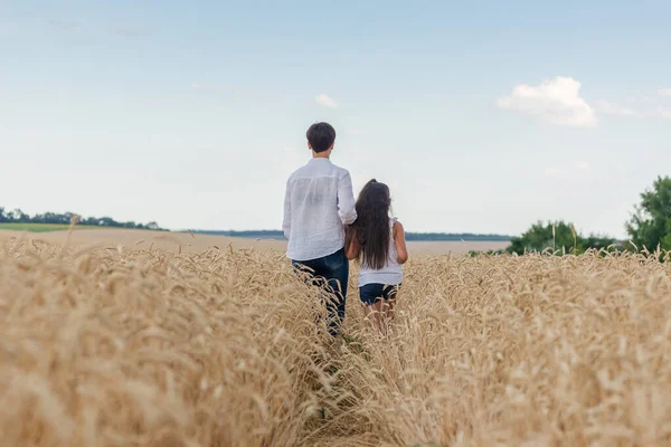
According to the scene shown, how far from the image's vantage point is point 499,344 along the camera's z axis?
12.9 feet

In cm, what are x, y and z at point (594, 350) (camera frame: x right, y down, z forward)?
(125, 61, 300)

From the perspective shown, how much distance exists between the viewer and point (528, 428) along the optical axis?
291 centimetres

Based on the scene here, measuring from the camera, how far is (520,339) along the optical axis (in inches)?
143

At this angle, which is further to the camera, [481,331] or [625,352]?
[481,331]

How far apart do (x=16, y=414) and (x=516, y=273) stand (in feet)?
13.0

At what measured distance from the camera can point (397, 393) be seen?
4469mm

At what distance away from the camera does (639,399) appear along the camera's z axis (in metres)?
2.46

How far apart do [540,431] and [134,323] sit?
1954mm

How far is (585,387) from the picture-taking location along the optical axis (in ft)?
9.62

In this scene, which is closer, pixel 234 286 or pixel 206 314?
pixel 206 314

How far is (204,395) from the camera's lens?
2.85m

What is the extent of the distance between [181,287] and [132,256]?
2232 millimetres

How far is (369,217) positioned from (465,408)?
333 centimetres

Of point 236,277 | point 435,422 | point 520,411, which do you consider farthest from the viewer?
point 236,277

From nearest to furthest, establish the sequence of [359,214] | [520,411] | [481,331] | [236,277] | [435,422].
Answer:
1. [520,411]
2. [435,422]
3. [481,331]
4. [236,277]
5. [359,214]

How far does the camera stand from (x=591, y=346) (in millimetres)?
2916

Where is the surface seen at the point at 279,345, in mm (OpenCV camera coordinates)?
(-373, 808, 4117)

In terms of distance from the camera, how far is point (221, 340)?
3.23 meters

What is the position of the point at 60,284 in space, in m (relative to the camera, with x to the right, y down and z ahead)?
(-1.38, 0.31, 3.13)

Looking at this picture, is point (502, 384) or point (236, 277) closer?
point (502, 384)

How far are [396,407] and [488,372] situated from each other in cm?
106

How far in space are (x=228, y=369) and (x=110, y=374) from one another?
978 mm
